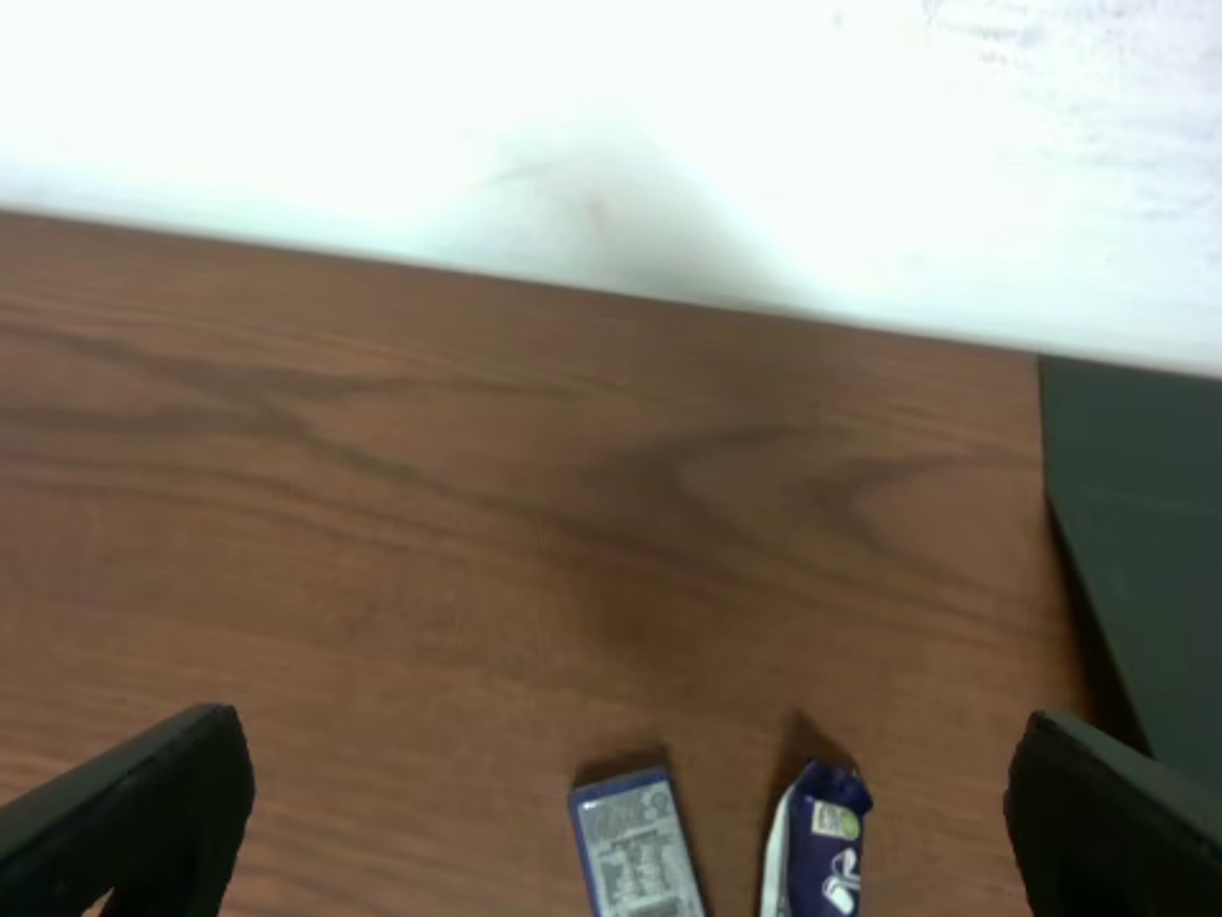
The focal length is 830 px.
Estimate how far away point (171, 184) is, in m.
0.477
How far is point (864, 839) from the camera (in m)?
0.319
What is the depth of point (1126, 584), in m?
0.345
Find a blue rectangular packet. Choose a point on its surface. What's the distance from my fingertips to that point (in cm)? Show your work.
Where the fingertips would meet: at (614, 752), depth ≈ 9.5 cm
Blue rectangular packet: at (815, 831), depth ≈ 29.6 cm
Forward = object depth - fingertip depth = 29.6 - 9.5 = 20.1 cm
Right of the fingertips ≈ 7.1 cm
Down from the fingertips ≈ 10.0 cm
Total distance = √(forward² + right² + down²) = √(20.1² + 7.1² + 10.0²) = 23.5 cm
